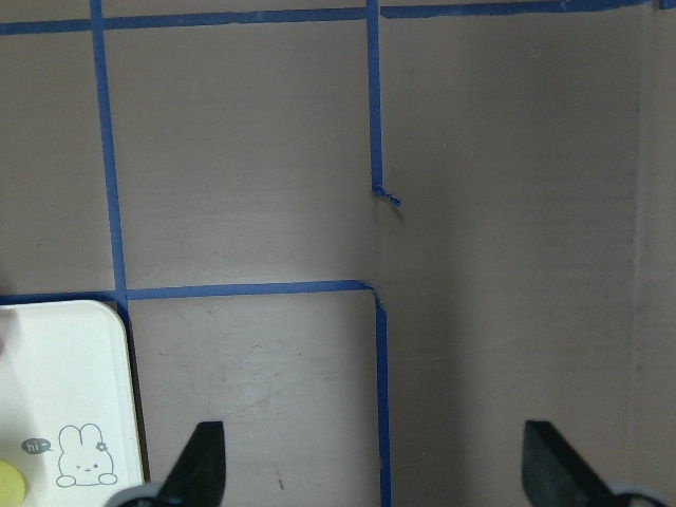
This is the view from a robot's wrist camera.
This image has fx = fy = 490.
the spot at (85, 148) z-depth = 43.6 centimeters
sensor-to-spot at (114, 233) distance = 44.6 centimeters
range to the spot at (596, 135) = 43.9 centimeters
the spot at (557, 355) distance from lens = 46.2 centimeters
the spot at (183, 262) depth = 44.9 centimeters
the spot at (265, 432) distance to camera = 46.9 centimeters
